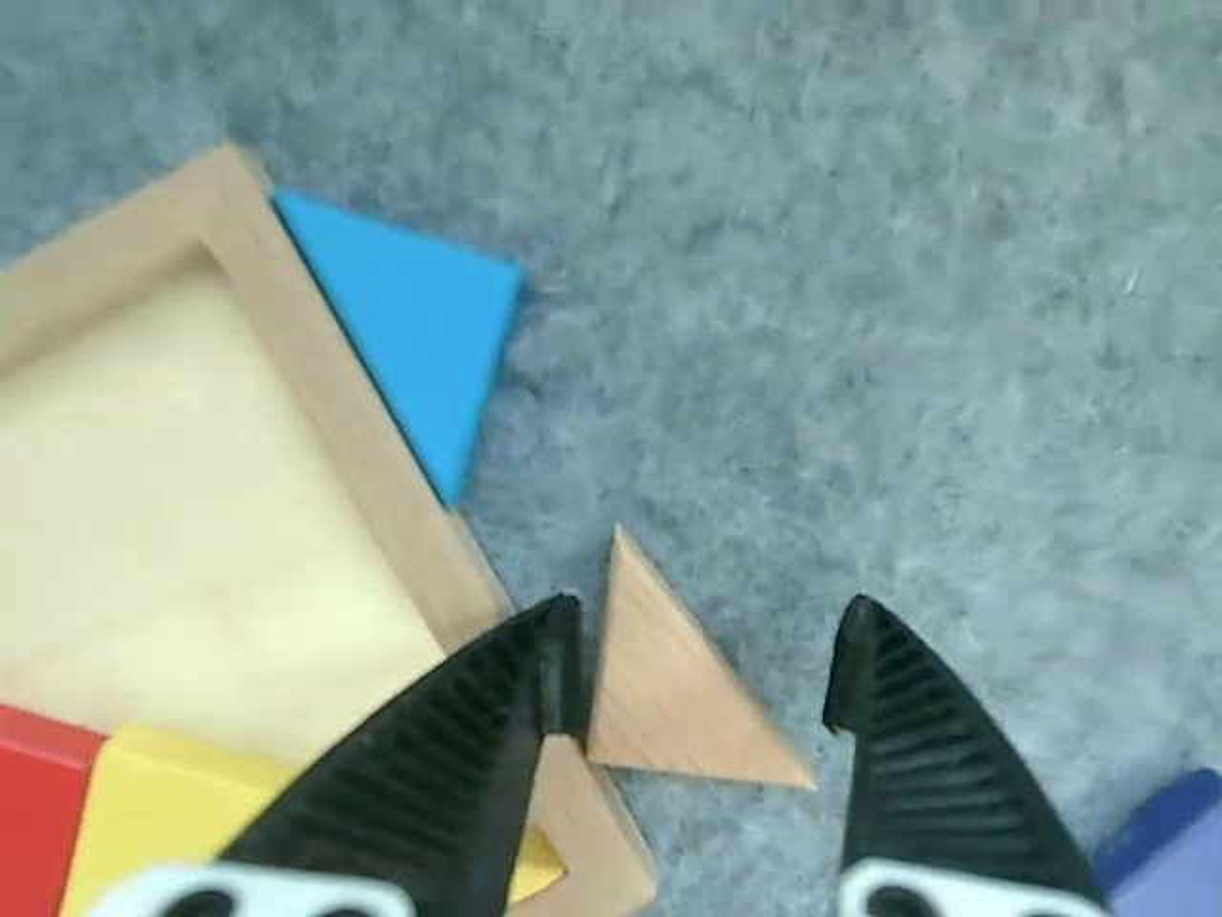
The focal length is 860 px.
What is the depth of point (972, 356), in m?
0.13
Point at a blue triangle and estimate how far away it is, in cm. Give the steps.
Location: (411, 325)
Opposite edges: (360, 351), (514, 264)
Size in pixels = √((514 − 360)² + (351 − 264)²) = 177 px
Real size ≈ 2.4 cm
Distance from the camera = focal length × real size / size in pixels = 860 × 2.4 / 177 = 11.7 cm
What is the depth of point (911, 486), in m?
0.13
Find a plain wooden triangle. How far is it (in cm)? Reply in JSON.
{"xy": [669, 688], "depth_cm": 12.6}
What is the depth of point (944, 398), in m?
0.13
